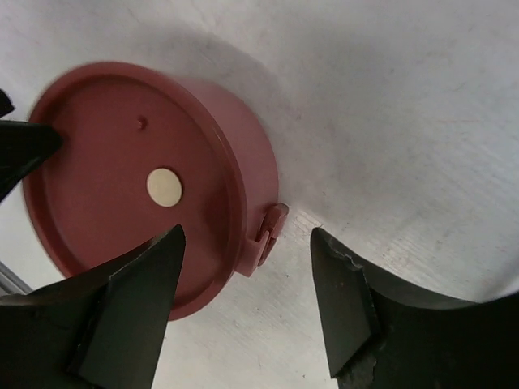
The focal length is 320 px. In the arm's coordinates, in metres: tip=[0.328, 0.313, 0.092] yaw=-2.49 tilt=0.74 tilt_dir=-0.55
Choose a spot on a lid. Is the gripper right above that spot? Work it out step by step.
Lid: at (143, 165)
Spot straight below the gripper: (259, 223)
Gap right in the image ≈ -0.062 m
Gap up in the image ≈ 0.029 m
Image right, in the arm's axes = (cos(yaw), sin(yaw)) = (cos(-2.49), sin(-2.49)) = (-0.795, -0.606)
Image up, in the arm's axes = (-sin(yaw), cos(yaw)) = (0.606, -0.795)
Move = gap right * image right + gap up * image up = -0.062 * (-0.795, -0.606) + 0.029 * (0.606, -0.795) = (0.067, 0.015) m
Target = tip + move = (0.328, 0.313) + (0.067, 0.015) = (0.395, 0.328) m
Distance to move = sqrt(0.067^2 + 0.015^2) = 0.069 m
Lined up (within 0.02 m)? 0.069 >= 0.02, so no
